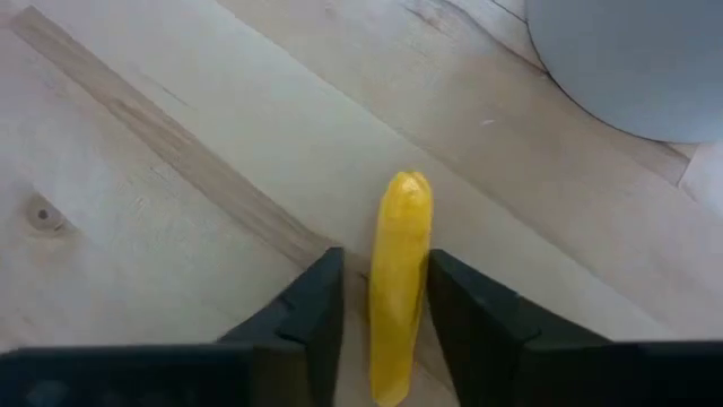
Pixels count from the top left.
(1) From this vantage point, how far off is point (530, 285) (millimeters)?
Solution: around 109 millimeters
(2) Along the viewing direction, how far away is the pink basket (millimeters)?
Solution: no pink basket in view
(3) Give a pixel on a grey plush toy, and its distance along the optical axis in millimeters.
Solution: not in the image
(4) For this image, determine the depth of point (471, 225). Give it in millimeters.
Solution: around 113 millimeters
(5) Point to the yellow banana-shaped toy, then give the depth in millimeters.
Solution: (402, 221), 99 millimeters
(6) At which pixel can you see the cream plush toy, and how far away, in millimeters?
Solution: no cream plush toy visible
